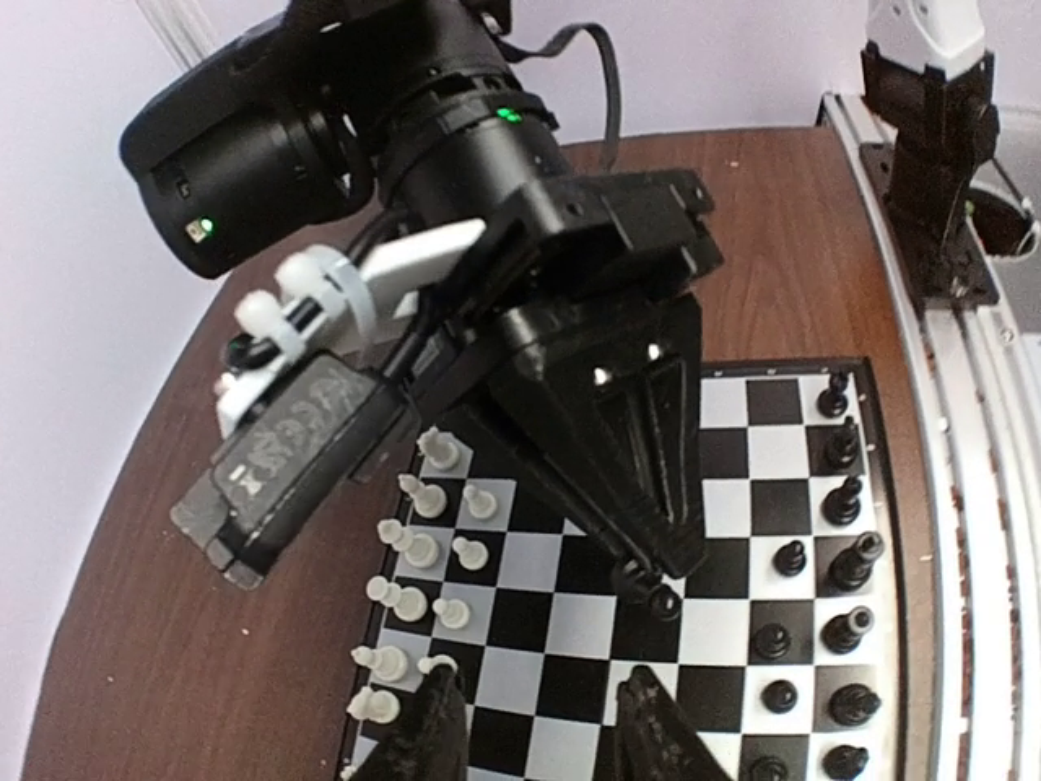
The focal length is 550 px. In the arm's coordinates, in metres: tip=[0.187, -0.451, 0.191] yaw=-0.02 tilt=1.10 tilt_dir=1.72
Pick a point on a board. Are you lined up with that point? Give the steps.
Board: pixel (547, 650)
Where the gripper would land, going straight down: (655, 730)
Error right in the image ≈ -0.048 m
Error up in the image ≈ 0.042 m
Image right, in the arm's axes = (cos(yaw), sin(yaw)) = (cos(-0.02), sin(-0.02)) = (1.000, -0.020)
Image up, in the arm's axes = (-sin(yaw), cos(yaw)) = (0.020, 1.000)
Move = error right × image right + error up × image up = -0.048 × (1.000, -0.020) + 0.042 × (0.020, 1.000) = (-0.047, 0.043) m
Goal = tip + move = (0.187, -0.451) + (-0.047, 0.043) = (0.140, -0.408) m
Length of the move = √((-0.047)² + 0.043²) = 0.064 m
Lined up (within 0.02 m)? 0.064 ≥ 0.02, so no
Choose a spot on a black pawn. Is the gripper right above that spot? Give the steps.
Black pawn: pixel (789, 560)
Where the gripper would land, going straight down: (655, 730)
Error right in the image ≈ 0.072 m
Error up in the image ≈ 0.068 m
Image right, in the arm's axes = (cos(yaw), sin(yaw)) = (cos(-0.02), sin(-0.02)) = (1.000, -0.020)
Image up, in the arm's axes = (-sin(yaw), cos(yaw)) = (0.020, 1.000)
Move = error right × image right + error up × image up = 0.072 × (1.000, -0.020) + 0.068 × (0.020, 1.000) = (0.073, 0.067) m
Goal = tip + move = (0.187, -0.451) + (0.073, 0.067) = (0.260, -0.384) m
Length of the move = √(0.073² + 0.067²) = 0.099 m
Lined up (within 0.02 m)? 0.099 ≥ 0.02, so no
